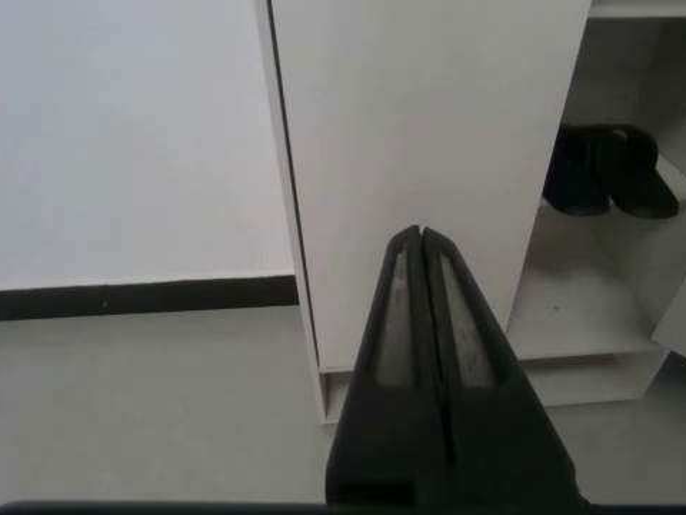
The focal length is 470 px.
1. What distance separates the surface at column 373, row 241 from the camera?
Approximately 46.3cm.
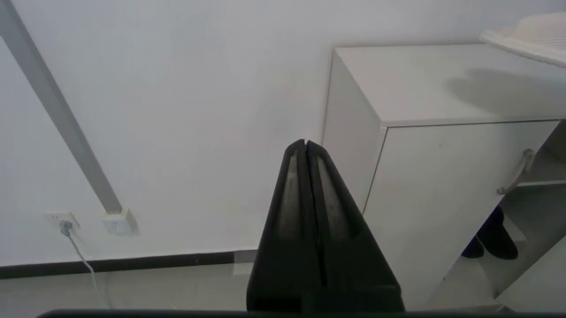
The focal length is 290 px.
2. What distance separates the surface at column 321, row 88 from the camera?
Approximately 61.0cm.
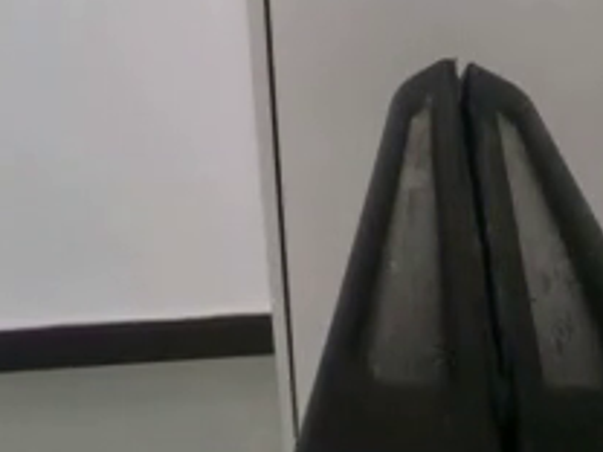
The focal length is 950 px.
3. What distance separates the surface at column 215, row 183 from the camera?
Approximately 94.1cm.
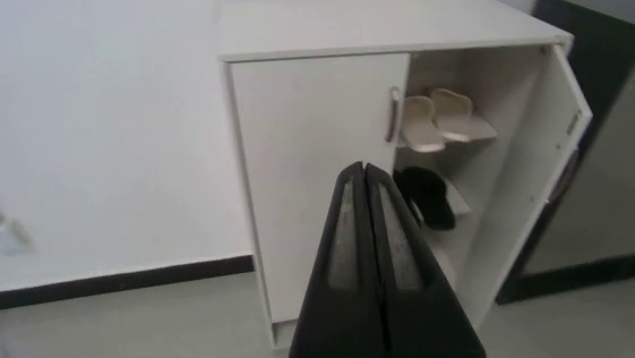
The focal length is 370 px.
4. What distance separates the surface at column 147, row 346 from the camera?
Approximately 94.4cm.
